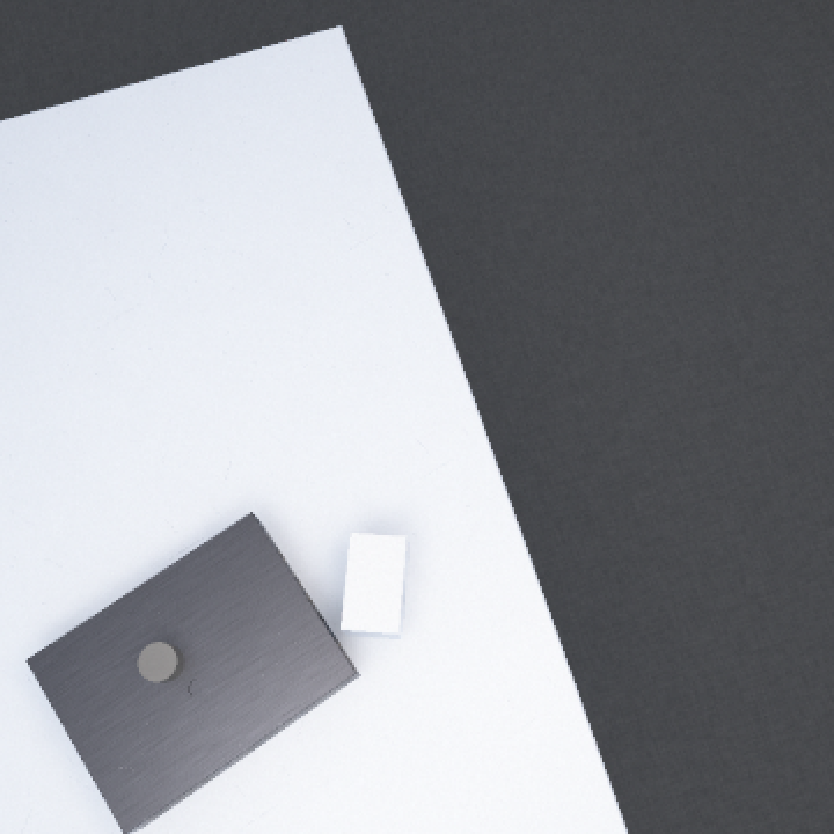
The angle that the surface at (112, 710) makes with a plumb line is 90 degrees.
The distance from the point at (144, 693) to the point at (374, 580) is 0.20 meters.
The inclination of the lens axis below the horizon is 74 degrees.
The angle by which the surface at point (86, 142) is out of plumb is 90 degrees.
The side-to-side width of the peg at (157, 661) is 0.03 meters.
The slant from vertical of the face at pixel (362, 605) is 90 degrees.
